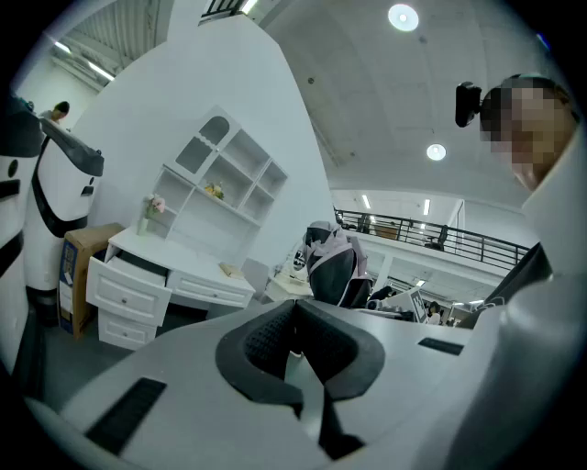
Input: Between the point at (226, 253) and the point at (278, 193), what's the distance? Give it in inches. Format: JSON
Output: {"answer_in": 36.6}
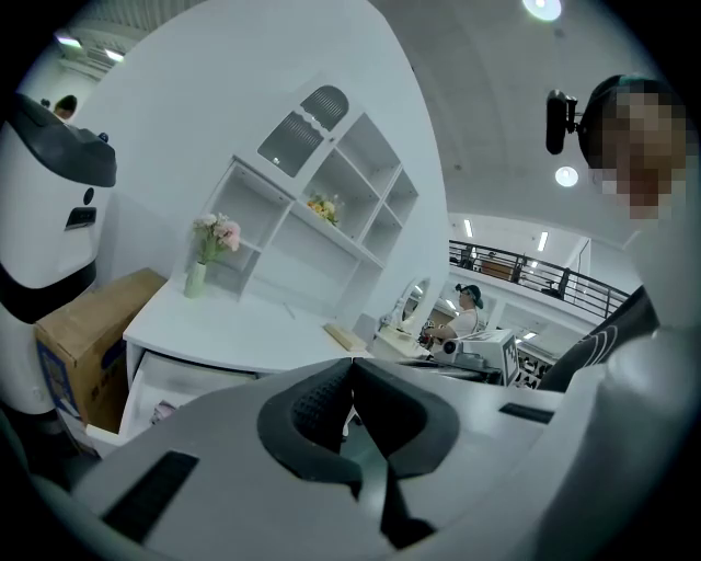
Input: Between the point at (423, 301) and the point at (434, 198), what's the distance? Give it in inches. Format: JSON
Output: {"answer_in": 57.9}
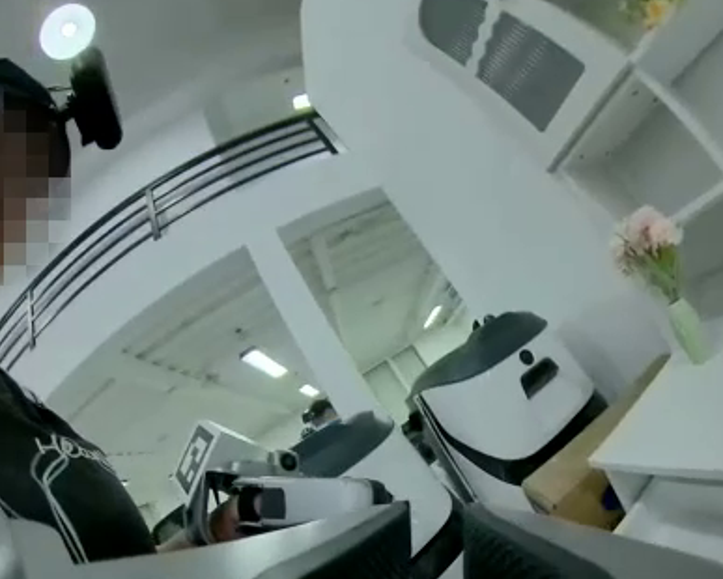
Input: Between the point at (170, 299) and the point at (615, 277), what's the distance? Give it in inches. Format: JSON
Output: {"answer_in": 98.3}
